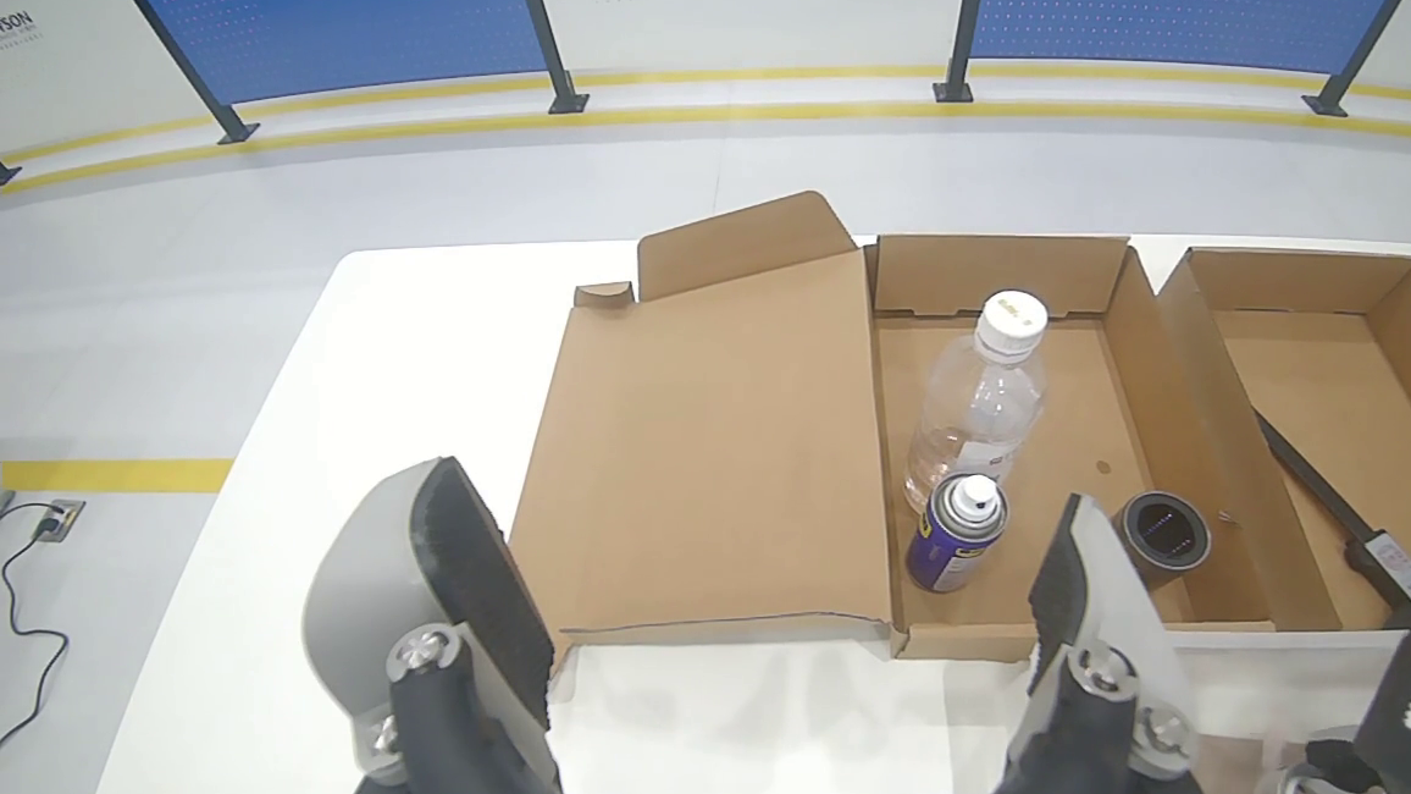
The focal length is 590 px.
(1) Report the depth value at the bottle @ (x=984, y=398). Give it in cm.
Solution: Roughly 30.3 cm.
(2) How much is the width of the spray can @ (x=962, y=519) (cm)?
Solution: Around 3.9 cm, I'd say.
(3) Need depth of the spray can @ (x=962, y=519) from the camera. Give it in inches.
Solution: It's 12.3 in away.
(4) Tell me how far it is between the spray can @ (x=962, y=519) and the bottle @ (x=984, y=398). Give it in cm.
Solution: Roughly 6.5 cm.
